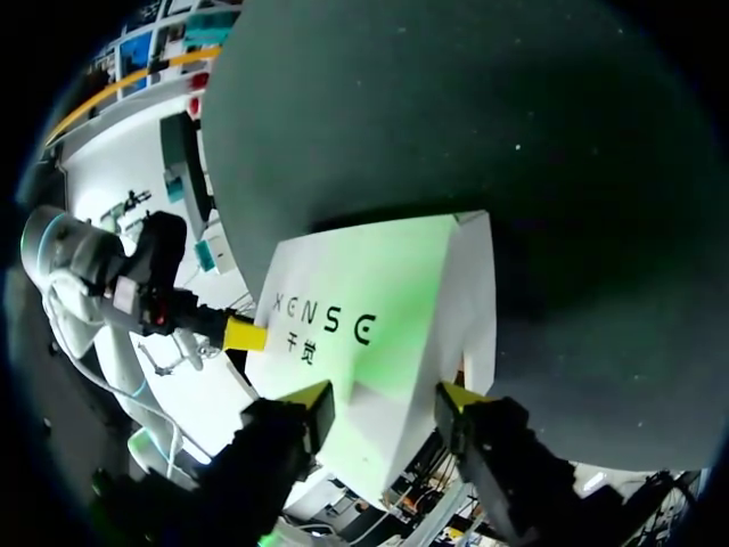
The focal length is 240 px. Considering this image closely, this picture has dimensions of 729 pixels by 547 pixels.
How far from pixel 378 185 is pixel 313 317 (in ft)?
0.349

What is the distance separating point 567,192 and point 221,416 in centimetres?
387.8

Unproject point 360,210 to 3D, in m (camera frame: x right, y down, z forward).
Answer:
(-0.017, -0.068, 0.191)

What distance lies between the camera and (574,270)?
10.0 cm

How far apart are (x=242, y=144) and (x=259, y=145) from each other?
0.255 feet

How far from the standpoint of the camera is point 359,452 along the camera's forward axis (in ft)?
0.351

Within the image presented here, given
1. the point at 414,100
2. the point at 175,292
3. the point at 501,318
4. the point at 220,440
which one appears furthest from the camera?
the point at 220,440

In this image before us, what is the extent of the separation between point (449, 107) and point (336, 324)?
143mm

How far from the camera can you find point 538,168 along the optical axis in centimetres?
9.0

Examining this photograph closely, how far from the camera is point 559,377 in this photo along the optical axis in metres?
0.132

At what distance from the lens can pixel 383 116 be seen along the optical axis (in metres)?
0.131

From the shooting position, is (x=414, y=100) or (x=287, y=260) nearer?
(x=414, y=100)

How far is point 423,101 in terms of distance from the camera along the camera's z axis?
0.109 m

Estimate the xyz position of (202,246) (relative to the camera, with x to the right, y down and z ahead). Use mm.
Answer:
(-1981, -502, 2073)

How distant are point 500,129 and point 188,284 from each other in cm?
318.0

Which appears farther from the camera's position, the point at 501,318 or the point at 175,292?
the point at 175,292

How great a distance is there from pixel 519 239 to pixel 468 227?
0.123 ft

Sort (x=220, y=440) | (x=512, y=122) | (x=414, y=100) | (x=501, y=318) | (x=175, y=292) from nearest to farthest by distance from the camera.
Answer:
(x=512, y=122) < (x=414, y=100) < (x=501, y=318) < (x=175, y=292) < (x=220, y=440)

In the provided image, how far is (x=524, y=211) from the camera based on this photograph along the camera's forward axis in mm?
108

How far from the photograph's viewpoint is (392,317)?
0.363 ft

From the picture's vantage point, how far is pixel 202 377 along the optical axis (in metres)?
2.404

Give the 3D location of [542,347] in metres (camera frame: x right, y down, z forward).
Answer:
(0.112, 0.038, 0.134)
